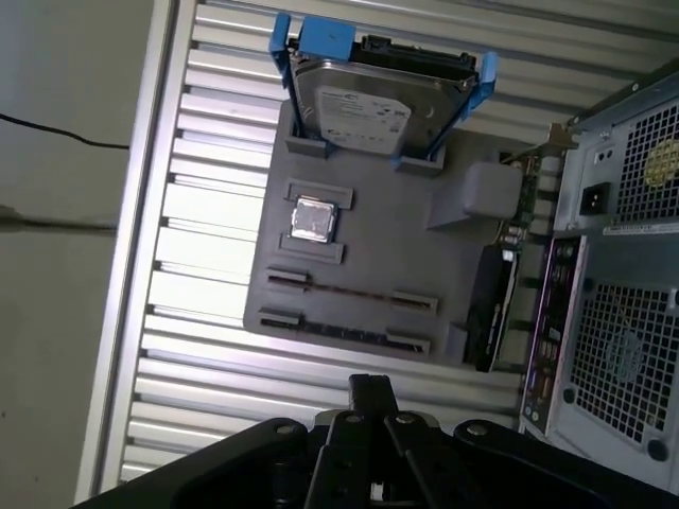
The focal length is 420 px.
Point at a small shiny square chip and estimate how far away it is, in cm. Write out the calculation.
Location: (314, 216)
Endpoints: (291, 215), (334, 223)
Apparent size = √((334 − 291)² + (223 − 215)²) = 44 px
Actual size ≈ 3.6 cm
Distance = focal length × actual size / apparent size = 420 × 3.6 / 44 = 34.4 cm
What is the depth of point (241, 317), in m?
0.37
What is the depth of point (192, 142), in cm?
36.8
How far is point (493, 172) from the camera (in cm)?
22.7
